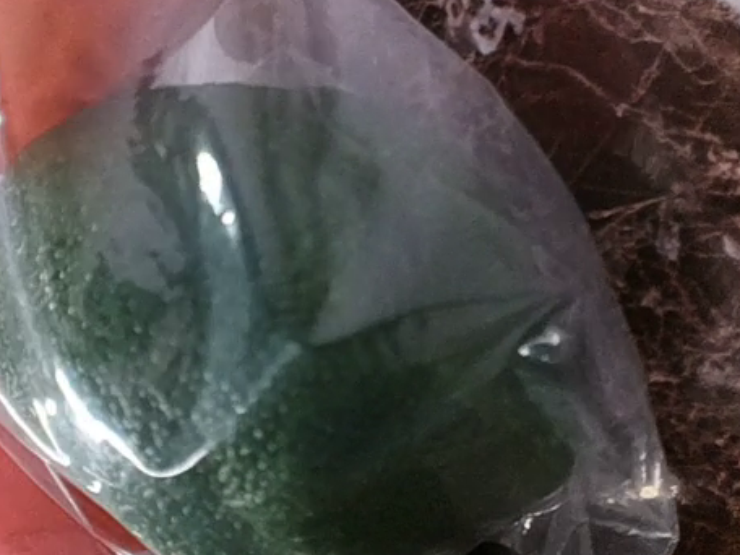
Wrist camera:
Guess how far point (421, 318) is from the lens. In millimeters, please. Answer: ~59 mm
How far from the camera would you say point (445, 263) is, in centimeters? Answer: ~6.3 cm
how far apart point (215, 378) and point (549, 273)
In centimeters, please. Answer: ~4.2 cm
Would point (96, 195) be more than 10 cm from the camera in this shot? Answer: nope
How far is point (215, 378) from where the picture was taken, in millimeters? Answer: ~53 mm
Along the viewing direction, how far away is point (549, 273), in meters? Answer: ~0.068 m
